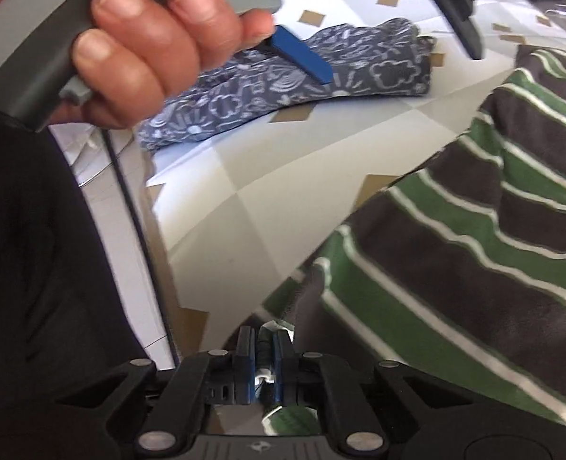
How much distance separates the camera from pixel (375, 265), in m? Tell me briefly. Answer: From the viewpoint of this photo, pixel (375, 265) is 0.199 metres away.
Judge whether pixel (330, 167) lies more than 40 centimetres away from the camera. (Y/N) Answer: N
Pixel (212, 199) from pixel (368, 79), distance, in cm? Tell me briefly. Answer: A string stretched from pixel (212, 199) to pixel (368, 79) would measure 18.6 centimetres.
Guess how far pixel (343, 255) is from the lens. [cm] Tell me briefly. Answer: From the lens, pixel (343, 255) is about 20.7 centimetres away.
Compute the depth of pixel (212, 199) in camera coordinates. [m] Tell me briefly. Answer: Relative to the camera, pixel (212, 199) sits at a depth of 0.307 metres.
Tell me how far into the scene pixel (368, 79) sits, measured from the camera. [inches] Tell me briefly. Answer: The z-distance from the camera to pixel (368, 79) is 12.3 inches.
